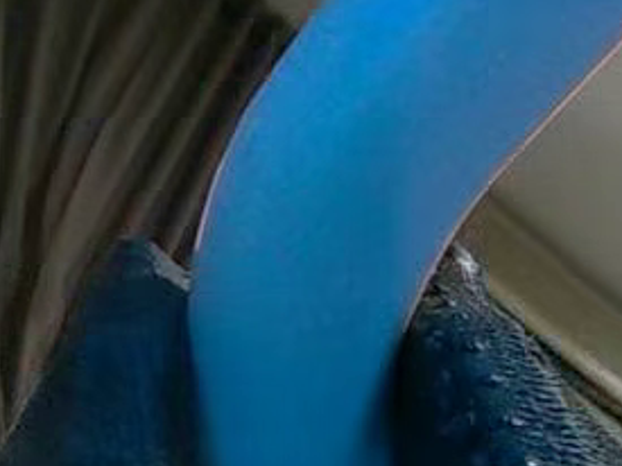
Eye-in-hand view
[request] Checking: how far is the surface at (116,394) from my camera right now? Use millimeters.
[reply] Close to 69mm.
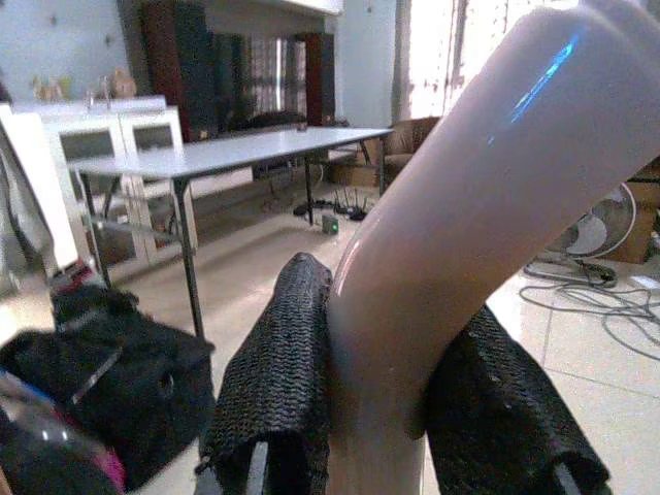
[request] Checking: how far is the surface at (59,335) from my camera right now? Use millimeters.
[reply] Close to 981mm.
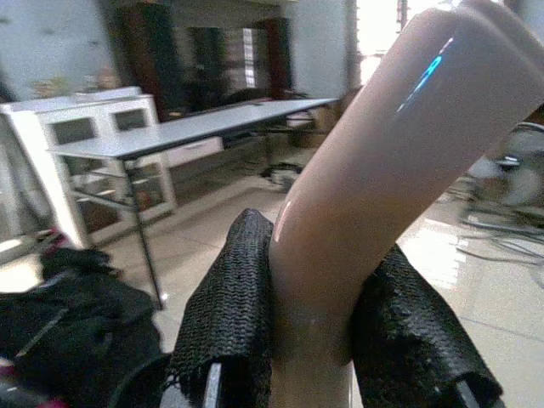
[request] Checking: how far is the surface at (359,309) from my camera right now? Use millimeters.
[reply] Close to 68mm.
